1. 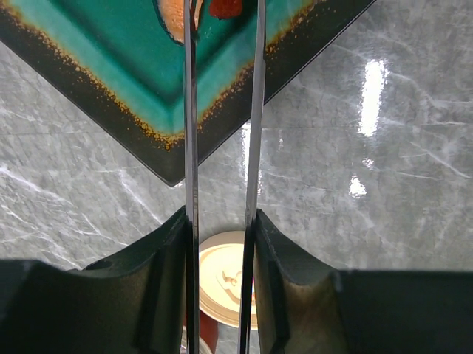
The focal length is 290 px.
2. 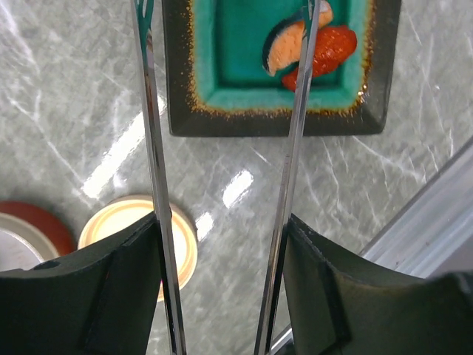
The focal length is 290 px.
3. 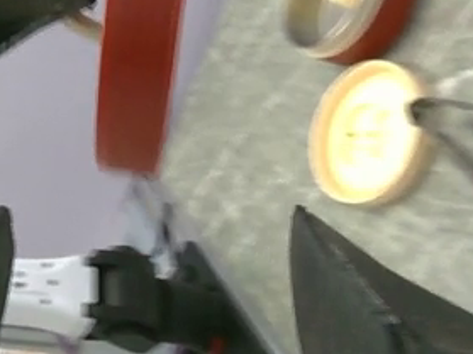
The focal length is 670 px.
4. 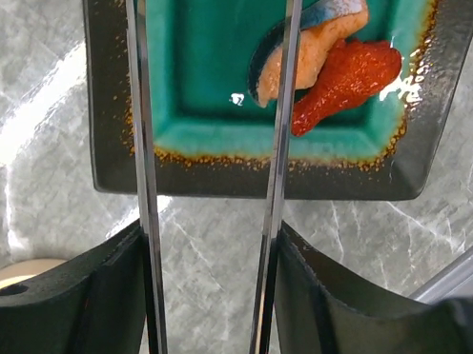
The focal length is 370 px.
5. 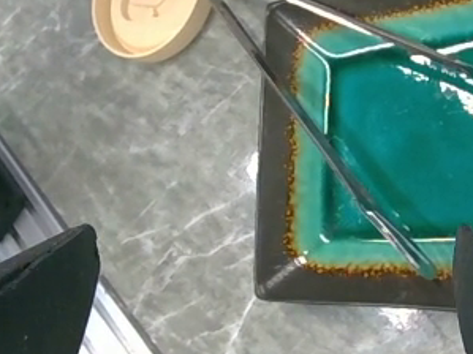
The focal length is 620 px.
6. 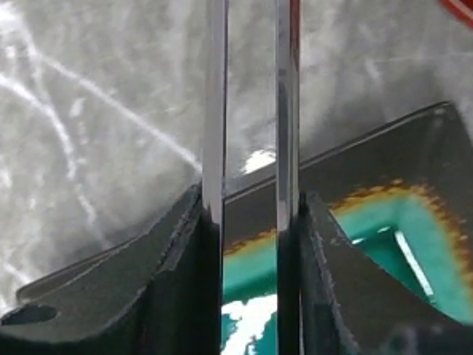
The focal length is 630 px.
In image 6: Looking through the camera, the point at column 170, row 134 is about 28.5 centimetres away.
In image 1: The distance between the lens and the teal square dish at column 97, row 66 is 20.3 centimetres.
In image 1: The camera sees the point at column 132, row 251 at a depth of 8.7 centimetres.
